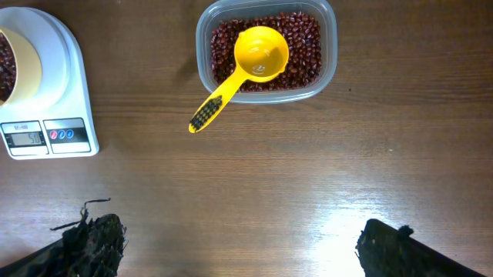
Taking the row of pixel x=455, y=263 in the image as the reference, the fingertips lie above it.
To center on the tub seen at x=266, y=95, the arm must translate right.
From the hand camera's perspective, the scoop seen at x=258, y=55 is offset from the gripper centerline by 3.6 cm up.
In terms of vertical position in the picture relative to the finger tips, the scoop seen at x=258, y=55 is further up.
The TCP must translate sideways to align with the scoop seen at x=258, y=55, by 1.5 cm right.
